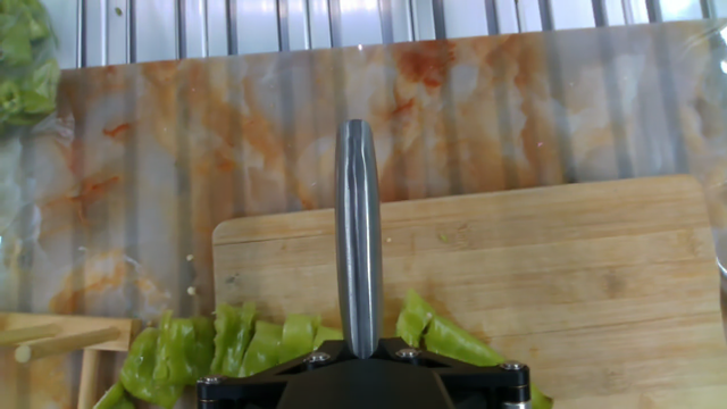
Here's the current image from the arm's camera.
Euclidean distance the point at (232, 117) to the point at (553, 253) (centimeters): 25.5
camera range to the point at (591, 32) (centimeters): 38.9
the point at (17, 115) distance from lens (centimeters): 38.0
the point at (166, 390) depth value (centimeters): 34.2
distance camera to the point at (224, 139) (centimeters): 39.0
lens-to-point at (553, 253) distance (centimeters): 35.1
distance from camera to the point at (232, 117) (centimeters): 39.3
